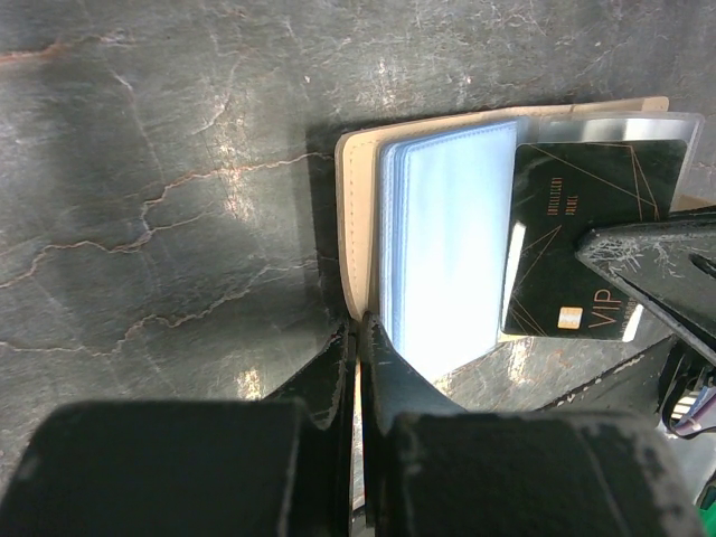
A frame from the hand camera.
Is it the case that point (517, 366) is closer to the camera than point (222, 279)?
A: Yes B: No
B

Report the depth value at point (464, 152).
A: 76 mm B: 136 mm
B

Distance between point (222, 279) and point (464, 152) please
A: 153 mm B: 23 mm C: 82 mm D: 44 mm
C

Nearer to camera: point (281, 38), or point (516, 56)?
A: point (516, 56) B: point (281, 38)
B

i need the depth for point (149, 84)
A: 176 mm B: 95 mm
B

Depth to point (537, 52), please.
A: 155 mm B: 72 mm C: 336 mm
A

